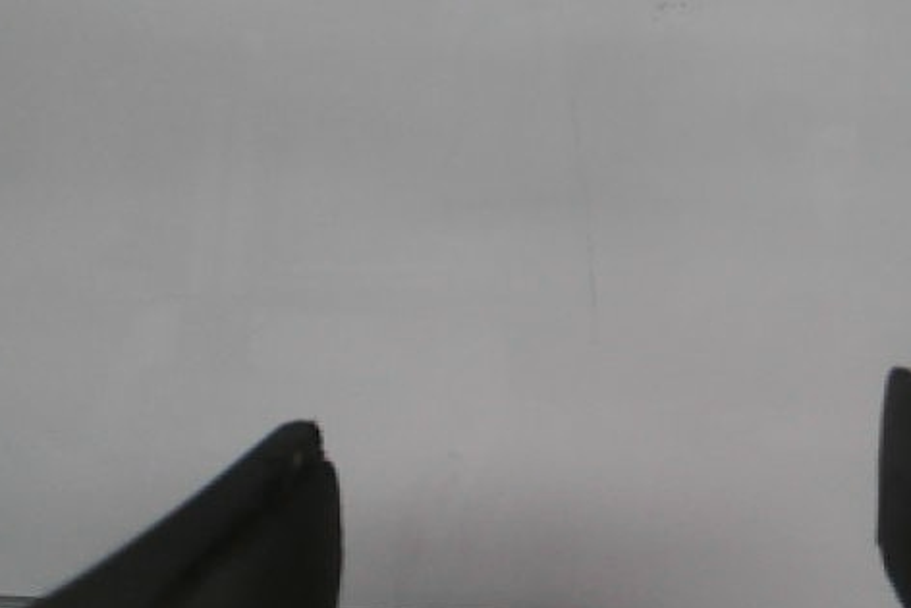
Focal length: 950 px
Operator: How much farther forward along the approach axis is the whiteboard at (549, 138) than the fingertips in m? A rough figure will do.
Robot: 0.19 m
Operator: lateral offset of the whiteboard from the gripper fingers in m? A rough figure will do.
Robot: 0.02 m to the left
